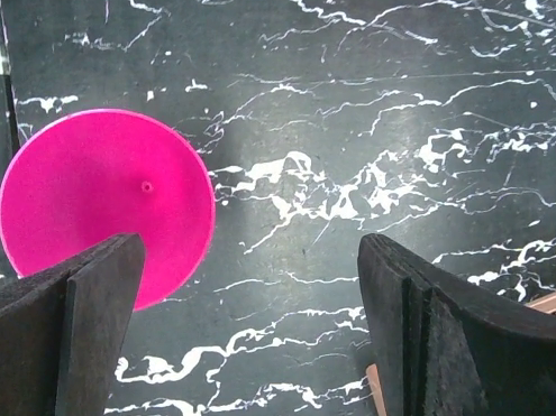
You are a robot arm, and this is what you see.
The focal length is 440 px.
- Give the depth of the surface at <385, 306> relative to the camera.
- 117 mm
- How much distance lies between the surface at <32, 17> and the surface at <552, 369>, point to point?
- 363 mm
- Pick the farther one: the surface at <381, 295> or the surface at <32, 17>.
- the surface at <32, 17>
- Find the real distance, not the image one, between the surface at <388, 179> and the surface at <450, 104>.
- 81 mm
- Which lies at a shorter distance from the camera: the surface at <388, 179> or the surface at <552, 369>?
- the surface at <552, 369>
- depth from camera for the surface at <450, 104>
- 362 mm
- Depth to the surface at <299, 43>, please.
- 337 mm
